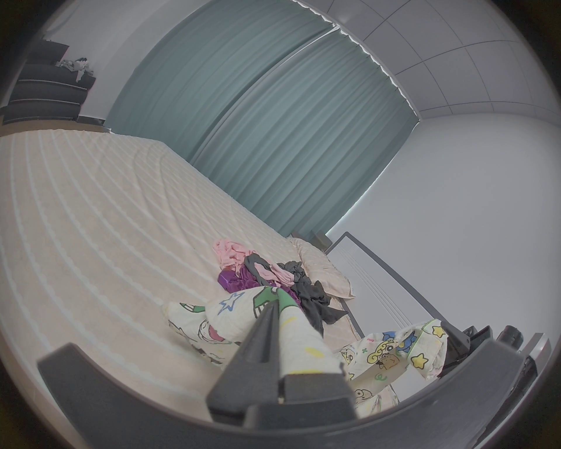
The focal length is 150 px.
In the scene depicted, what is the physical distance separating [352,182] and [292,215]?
84.1cm

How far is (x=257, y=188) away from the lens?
63.33 inches

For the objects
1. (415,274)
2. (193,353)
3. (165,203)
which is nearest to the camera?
(193,353)

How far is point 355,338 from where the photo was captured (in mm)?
719

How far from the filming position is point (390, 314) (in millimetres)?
721

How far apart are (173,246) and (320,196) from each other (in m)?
1.586

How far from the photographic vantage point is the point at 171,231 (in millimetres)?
459

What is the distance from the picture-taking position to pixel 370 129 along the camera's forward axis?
1.466 meters

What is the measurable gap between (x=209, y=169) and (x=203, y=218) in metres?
1.049

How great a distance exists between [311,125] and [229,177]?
1.039m

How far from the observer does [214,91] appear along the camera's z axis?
119.9 centimetres

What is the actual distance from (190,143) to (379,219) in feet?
6.850

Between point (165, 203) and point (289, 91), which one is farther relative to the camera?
point (289, 91)

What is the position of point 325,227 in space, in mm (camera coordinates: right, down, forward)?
(588, 41, 1890)

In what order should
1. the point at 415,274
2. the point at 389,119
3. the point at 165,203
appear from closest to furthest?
the point at 165,203
the point at 415,274
the point at 389,119

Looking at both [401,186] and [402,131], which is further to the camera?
[402,131]

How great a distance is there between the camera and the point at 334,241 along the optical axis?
167.0 cm

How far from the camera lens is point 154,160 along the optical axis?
706 mm

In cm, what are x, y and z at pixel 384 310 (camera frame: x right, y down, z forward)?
(66.8, 55.1, 77.0)

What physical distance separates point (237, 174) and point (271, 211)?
0.555 m

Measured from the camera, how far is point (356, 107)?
1.368m

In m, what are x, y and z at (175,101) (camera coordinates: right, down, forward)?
(-1.160, -1.364, 1.175)

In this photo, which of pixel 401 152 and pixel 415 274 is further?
pixel 401 152
